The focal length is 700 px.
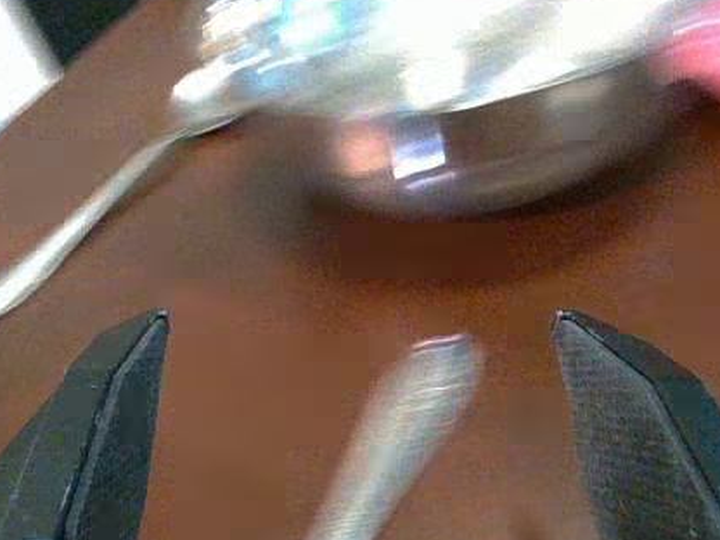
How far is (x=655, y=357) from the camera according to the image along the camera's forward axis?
93 mm

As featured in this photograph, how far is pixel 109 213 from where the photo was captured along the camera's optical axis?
0.284 metres

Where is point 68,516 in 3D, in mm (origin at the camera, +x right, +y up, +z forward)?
(-29, -24, 66)

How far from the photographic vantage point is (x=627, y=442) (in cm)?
9.1

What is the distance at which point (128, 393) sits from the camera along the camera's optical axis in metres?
0.085

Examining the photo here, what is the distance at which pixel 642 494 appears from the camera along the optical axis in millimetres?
87

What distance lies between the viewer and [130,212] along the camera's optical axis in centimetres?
28.0

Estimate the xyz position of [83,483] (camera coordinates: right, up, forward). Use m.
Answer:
(-0.029, -0.022, 0.070)

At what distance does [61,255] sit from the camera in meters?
0.271

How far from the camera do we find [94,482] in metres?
0.072

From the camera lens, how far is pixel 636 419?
3.47 inches

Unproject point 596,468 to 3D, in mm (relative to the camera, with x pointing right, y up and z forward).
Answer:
(32, -27, 100)
